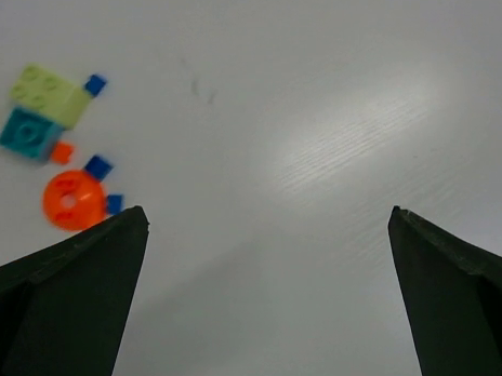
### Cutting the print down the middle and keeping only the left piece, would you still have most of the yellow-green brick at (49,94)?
Yes

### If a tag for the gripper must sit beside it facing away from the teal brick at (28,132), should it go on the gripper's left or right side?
Right

